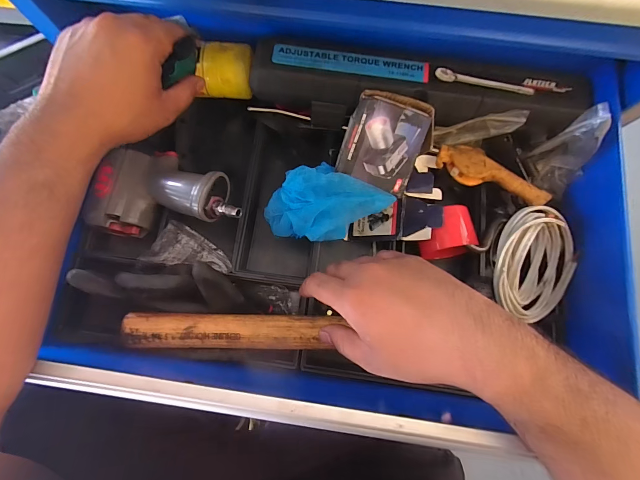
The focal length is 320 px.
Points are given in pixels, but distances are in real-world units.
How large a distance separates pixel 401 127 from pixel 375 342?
0.20 meters

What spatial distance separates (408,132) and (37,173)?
0.31 m

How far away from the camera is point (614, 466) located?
18.7 centimetres

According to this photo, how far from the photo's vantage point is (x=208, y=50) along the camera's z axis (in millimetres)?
358

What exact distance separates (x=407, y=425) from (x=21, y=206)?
31.9 centimetres

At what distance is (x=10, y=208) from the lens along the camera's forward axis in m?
0.21

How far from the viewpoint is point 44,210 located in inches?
8.86

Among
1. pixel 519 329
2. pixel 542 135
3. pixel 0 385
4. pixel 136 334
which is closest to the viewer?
pixel 519 329

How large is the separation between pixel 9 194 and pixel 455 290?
0.31 meters

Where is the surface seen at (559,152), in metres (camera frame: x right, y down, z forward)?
(0.273, -0.101, 0.369)

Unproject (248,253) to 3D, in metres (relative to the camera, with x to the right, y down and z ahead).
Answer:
(-0.094, 0.018, 0.413)

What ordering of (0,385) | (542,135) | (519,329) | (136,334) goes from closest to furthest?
(519,329), (0,385), (136,334), (542,135)

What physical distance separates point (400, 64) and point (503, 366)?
1.045 feet

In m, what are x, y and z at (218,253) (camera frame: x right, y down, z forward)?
(-0.119, 0.016, 0.372)

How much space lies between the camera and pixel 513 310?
336 mm

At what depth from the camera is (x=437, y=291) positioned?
218 millimetres

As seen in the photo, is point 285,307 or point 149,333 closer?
point 149,333

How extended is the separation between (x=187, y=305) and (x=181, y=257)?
0.06m

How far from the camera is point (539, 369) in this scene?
19.1 cm

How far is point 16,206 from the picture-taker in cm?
21.2

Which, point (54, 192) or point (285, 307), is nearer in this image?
point (54, 192)

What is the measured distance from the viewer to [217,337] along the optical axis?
0.33 meters
